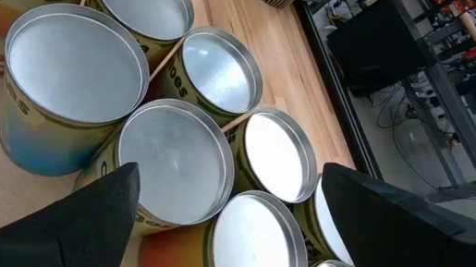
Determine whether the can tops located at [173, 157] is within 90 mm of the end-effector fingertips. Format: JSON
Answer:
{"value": true}
